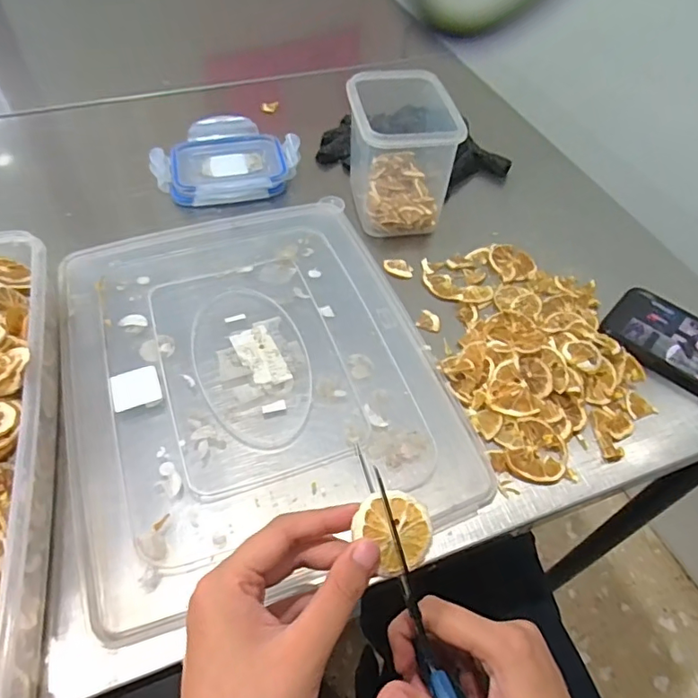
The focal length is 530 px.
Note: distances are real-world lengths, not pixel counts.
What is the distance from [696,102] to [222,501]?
1.203 m

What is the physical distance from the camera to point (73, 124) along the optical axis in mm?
1945

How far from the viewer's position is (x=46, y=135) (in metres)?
1.997

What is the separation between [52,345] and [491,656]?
1.283 feet

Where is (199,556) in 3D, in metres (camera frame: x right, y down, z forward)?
(-0.097, 0.135, 0.342)

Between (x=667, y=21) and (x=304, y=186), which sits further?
(x=667, y=21)

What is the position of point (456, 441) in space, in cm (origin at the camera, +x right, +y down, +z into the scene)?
(8.1, 7.0, 39.7)

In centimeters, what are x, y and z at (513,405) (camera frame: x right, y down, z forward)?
(12.9, 4.5, 41.2)

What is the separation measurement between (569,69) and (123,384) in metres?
1.280

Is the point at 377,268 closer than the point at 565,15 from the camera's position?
Yes

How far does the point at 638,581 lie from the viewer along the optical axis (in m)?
1.042

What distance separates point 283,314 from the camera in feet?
1.523

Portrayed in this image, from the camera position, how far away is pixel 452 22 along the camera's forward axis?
135.4 cm

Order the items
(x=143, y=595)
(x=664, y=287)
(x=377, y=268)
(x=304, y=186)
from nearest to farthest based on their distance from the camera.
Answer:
(x=143, y=595)
(x=377, y=268)
(x=304, y=186)
(x=664, y=287)

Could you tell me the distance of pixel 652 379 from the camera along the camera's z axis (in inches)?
17.61

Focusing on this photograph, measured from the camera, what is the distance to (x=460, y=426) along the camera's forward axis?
405mm

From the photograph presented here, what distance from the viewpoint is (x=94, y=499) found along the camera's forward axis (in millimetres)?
354

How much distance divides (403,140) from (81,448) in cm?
35.6

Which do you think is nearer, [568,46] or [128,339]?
[128,339]

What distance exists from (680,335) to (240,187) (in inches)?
17.61

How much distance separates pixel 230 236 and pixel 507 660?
1.407 ft

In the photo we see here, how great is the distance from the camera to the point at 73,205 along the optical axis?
2096mm

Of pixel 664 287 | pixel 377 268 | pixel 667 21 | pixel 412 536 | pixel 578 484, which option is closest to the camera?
pixel 412 536
